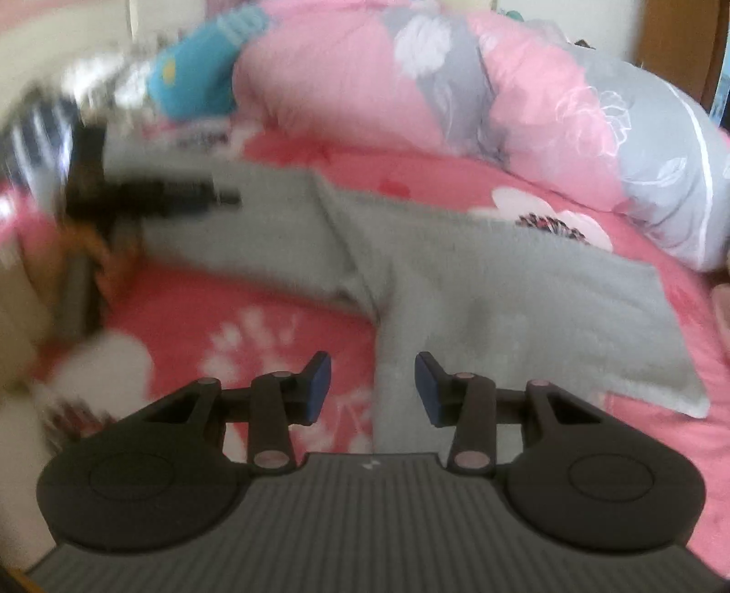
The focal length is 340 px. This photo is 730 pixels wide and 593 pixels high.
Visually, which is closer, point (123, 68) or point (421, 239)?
point (421, 239)

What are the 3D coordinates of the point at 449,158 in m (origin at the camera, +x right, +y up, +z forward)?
(0.118, 0.208, 0.484)

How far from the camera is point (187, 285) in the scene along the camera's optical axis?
0.877ft

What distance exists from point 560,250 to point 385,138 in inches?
11.05

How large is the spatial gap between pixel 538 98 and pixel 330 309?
1.253 feet

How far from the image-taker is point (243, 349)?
0.228 m

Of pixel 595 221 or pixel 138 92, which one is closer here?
pixel 595 221

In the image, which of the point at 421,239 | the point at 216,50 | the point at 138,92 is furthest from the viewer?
the point at 138,92

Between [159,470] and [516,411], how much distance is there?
0.088m

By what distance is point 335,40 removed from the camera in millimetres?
417

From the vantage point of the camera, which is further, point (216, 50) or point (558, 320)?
point (216, 50)

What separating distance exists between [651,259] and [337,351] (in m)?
0.477

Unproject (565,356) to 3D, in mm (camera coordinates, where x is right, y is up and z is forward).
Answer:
(154, -51, 237)

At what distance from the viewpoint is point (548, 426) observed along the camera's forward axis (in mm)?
64

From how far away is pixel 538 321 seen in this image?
265 millimetres

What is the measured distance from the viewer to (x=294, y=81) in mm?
423

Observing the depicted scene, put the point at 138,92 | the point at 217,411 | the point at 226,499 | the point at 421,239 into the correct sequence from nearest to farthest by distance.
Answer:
the point at 226,499 → the point at 217,411 → the point at 421,239 → the point at 138,92

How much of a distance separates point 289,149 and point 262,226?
0.219 metres

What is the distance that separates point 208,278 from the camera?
276mm

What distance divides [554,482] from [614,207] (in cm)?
50.0

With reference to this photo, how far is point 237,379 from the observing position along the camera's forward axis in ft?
0.691

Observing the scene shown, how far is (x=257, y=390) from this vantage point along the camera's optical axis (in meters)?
0.086

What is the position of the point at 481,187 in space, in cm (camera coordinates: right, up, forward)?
(15.8, 15.5, 46.1)
